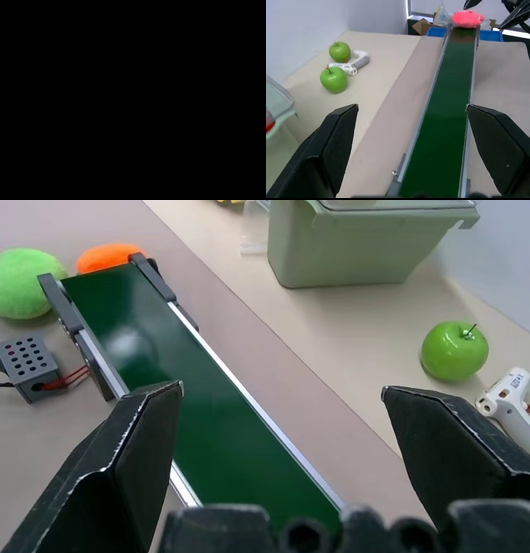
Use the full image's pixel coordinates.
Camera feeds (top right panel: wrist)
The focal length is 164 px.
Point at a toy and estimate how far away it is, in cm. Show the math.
Location: (467, 18)
Edges: (452, 18), (482, 20)
Size in pixels = √((482 − 452)² + (20 − 18)²) = 30 px
Actual size ≈ 9.8 cm
Depth = focal length × actual size ÷ size in pixels = 164 × 9.8 ÷ 30 = 53.6 cm
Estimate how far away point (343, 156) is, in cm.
7.7
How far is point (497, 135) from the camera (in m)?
0.073
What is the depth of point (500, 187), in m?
0.070
